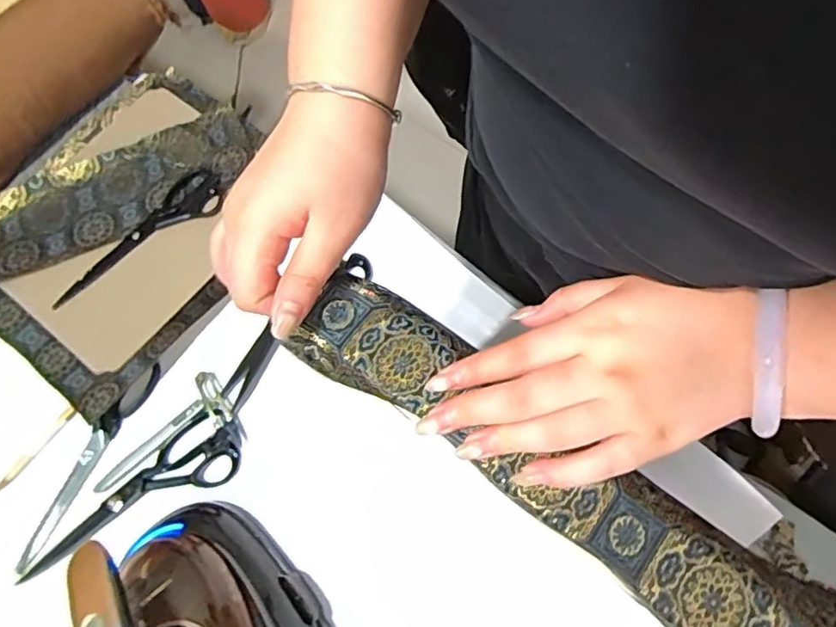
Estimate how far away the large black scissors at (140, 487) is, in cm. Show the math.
Edge pixels: (18, 581), (208, 415)
Physical span across the line of sight ≈ 27.1 cm
Apparent span = √((208 - 18)² + (581 - 415)²) = 252 px
Focal length ≈ 590 px
Distance from the camera = focal length · physical span / apparent span = 590 · 27.1 / 252 = 63.4 cm
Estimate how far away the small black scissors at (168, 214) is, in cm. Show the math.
Edge pixels: (52, 307), (221, 205)
Physical span across the line of sight ≈ 25.0 cm
Apparent span = √((221 - 52)² + (307 - 205)²) = 197 px
Distance from the camera = focal length · physical span / apparent span = 590 · 25.0 / 197 = 74.9 cm
